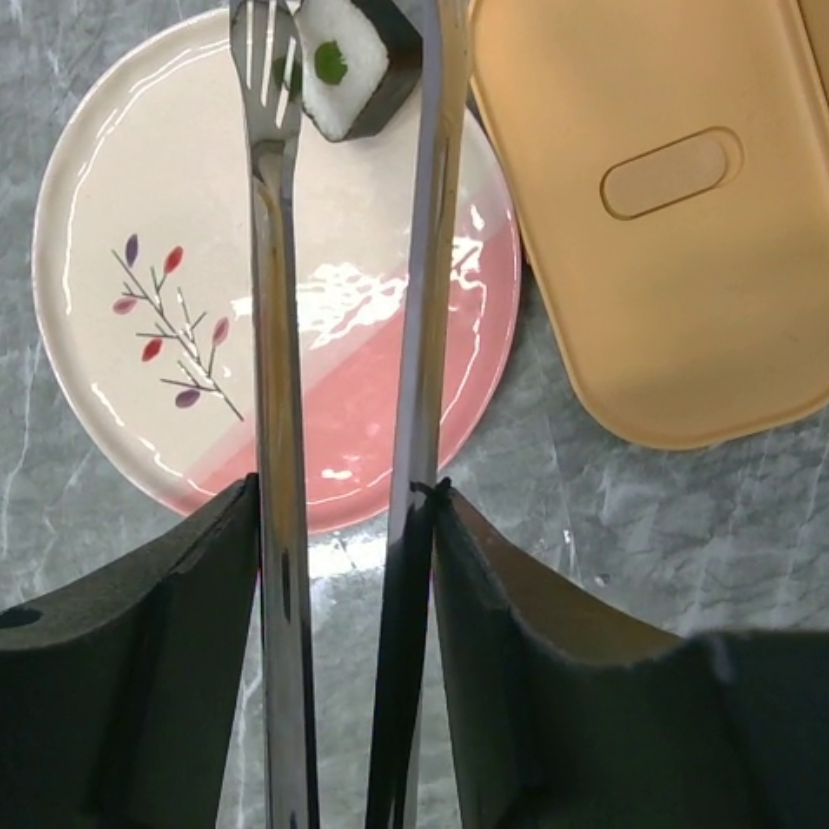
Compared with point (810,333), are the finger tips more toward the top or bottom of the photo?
Bottom
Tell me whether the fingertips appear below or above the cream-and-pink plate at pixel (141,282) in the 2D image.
Below
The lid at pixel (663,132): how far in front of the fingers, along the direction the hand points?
~0.142 m
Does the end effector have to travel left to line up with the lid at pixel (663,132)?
Nope
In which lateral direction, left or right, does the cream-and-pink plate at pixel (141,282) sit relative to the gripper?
Left
